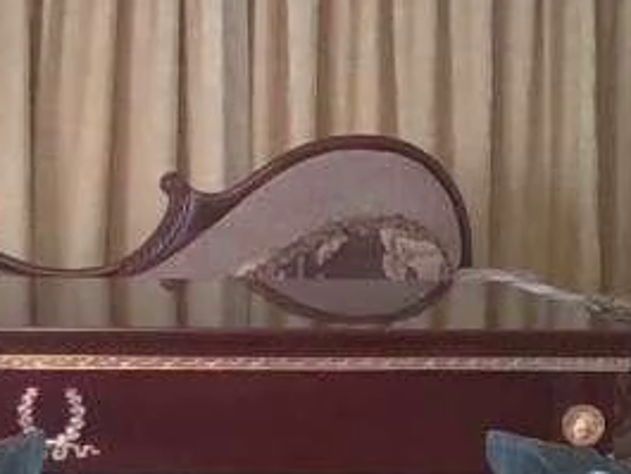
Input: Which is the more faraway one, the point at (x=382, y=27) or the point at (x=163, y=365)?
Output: The farther one is the point at (x=382, y=27).
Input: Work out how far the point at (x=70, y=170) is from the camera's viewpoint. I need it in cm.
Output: 302 cm, roughly.
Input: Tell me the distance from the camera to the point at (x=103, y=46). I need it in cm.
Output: That's 299 cm.
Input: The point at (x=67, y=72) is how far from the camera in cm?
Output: I'd estimate 301 cm.
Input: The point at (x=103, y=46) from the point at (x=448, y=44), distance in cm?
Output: I get 115 cm.
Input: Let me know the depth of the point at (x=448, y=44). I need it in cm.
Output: 317 cm, roughly.
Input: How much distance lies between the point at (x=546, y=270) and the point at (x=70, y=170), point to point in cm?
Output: I'd say 163 cm.
